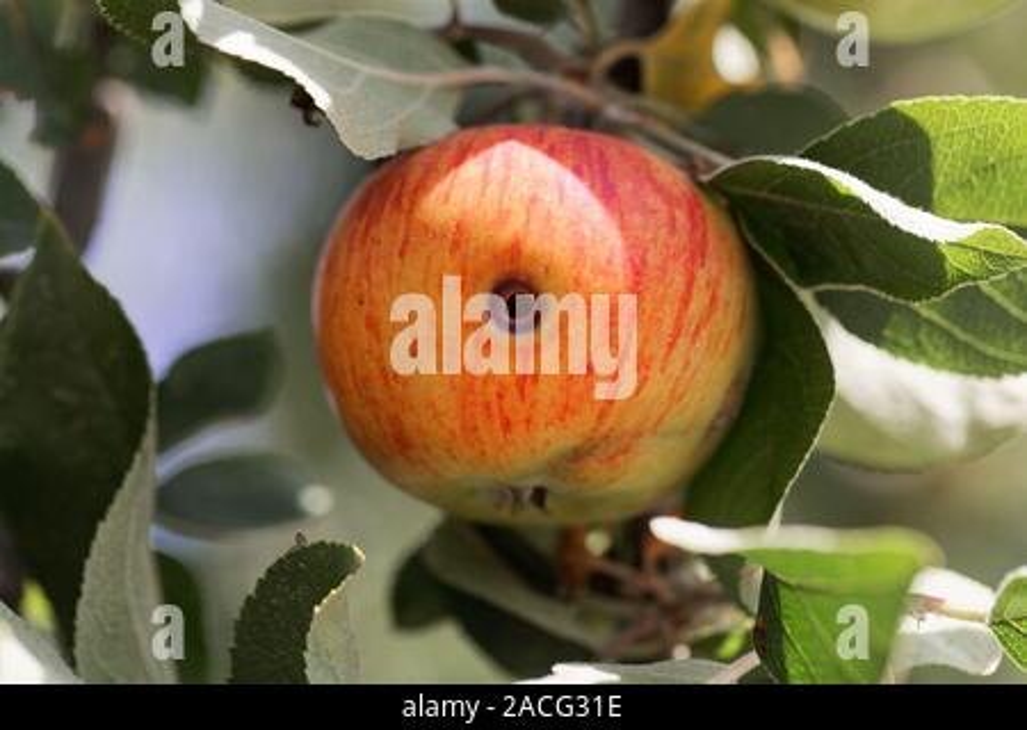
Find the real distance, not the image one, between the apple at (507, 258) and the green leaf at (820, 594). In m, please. 0.088 meters
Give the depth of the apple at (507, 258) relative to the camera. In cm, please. 49.7 centimeters
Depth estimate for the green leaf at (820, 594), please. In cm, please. 44.5 centimeters
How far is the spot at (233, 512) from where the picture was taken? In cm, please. 63.3 centimeters
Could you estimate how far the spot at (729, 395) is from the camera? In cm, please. 52.6 centimeters
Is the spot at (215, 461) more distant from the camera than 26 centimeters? yes
